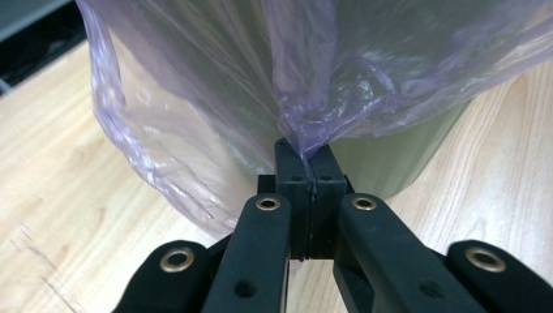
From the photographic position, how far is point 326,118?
108 millimetres

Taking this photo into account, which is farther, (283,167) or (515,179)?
(515,179)

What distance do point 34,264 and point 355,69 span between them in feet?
0.78

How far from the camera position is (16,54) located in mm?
1557

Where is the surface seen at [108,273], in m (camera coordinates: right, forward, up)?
(-0.107, 0.180, -0.075)

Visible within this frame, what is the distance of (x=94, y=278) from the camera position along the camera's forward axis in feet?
0.59

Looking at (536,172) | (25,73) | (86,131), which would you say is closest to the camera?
(536,172)

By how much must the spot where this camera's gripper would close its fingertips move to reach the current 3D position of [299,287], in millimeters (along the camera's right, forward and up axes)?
(3, 46, -68)

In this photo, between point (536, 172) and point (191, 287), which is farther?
point (536, 172)

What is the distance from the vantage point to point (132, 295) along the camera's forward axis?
4.9cm

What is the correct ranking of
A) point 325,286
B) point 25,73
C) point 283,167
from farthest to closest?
point 25,73 → point 325,286 → point 283,167

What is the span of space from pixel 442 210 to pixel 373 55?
0.12 meters

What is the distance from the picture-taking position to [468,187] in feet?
0.59

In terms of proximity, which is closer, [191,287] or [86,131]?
[191,287]

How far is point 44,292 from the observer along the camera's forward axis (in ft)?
0.58

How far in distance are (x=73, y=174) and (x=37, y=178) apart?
1.34 inches

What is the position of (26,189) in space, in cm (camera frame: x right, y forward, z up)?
(-20.6, 23.2, -2.8)

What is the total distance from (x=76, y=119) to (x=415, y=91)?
11.98 inches

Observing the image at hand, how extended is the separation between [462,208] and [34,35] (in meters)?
2.19

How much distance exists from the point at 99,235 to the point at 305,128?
0.575ft

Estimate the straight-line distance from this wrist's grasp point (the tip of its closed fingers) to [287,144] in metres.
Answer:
0.01

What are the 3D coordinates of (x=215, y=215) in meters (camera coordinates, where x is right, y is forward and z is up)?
(-0.039, 0.187, -0.040)

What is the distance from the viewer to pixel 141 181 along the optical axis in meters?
0.22

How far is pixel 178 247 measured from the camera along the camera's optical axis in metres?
0.06

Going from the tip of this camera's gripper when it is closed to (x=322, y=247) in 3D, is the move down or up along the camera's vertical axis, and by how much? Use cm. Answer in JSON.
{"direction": "down", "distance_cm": 2.2}

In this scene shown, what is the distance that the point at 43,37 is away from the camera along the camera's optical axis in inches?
64.70

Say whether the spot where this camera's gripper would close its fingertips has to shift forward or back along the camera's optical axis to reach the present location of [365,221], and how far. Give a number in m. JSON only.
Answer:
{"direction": "back", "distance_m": 0.044}
